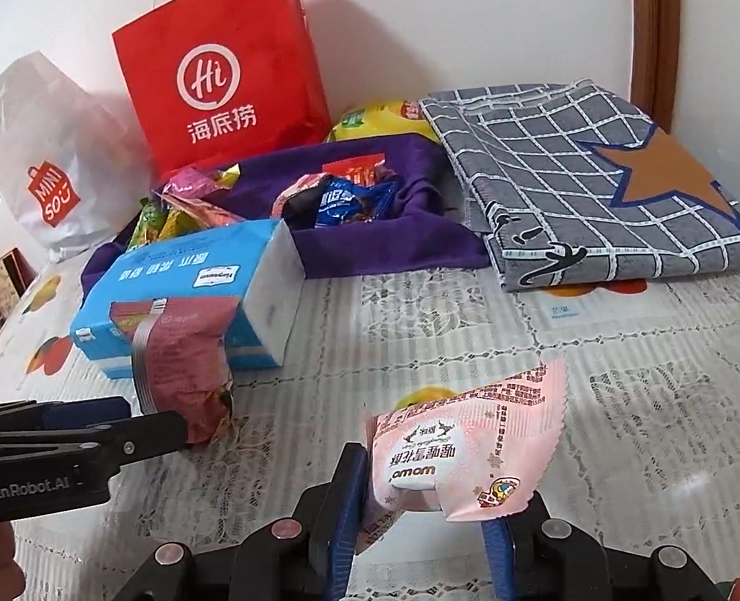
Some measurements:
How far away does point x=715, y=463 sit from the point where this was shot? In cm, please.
About 12.3 cm
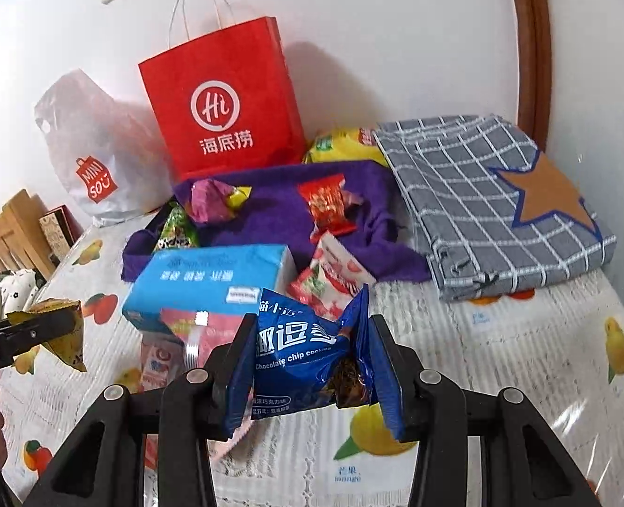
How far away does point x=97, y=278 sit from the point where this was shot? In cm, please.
About 36.5 cm
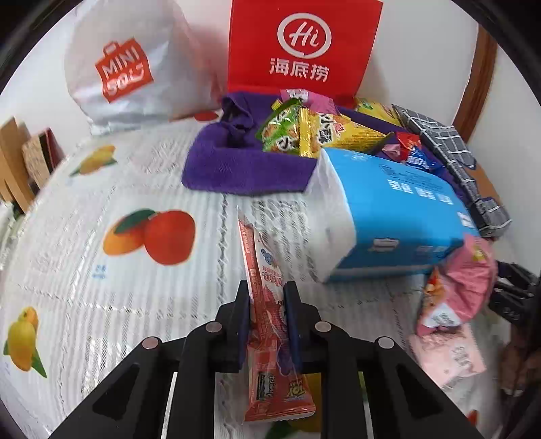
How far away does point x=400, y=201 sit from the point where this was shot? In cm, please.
About 11.0 cm
